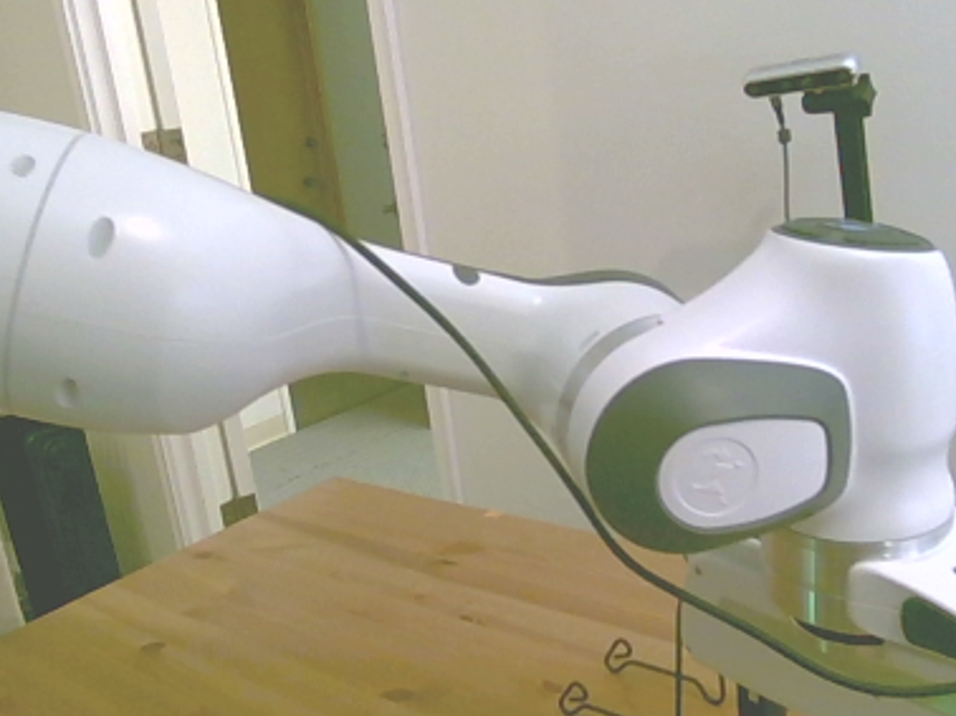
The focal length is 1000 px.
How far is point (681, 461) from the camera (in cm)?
39.4
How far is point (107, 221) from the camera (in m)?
0.339
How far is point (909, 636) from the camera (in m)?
0.432
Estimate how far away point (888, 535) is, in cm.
43.2
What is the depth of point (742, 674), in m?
0.541
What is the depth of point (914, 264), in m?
0.406
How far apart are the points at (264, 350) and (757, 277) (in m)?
0.206
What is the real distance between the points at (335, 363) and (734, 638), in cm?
26.4
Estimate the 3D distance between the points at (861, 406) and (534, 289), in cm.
17.1
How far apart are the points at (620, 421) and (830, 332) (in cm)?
9.4
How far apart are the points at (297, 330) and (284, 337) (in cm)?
1.1
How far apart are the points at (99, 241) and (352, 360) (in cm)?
15.6
